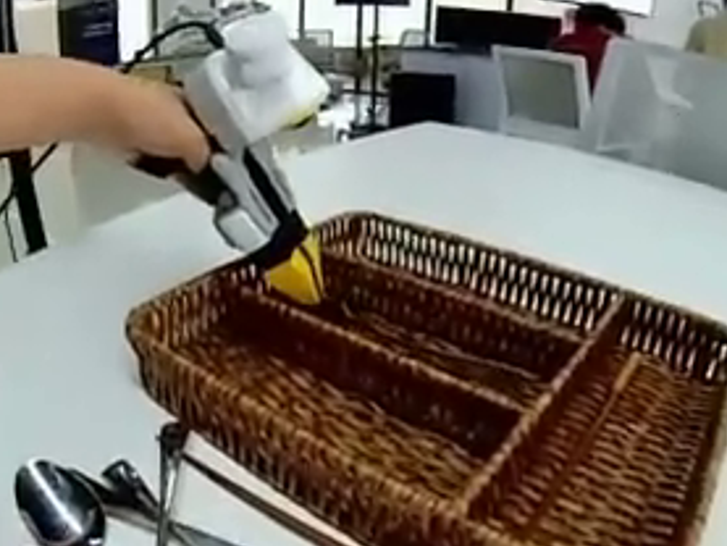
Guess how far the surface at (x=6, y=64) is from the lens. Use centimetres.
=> Looks like 27.2 cm.
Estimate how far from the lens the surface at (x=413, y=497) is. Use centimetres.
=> Around 20.7 cm.
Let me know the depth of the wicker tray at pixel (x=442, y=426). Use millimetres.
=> Around 298 mm.
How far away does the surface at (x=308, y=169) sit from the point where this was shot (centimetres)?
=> It's roughly 84.4 cm from the lens.
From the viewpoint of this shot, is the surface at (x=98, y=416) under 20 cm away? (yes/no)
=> No.
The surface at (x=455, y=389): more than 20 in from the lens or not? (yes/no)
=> No.
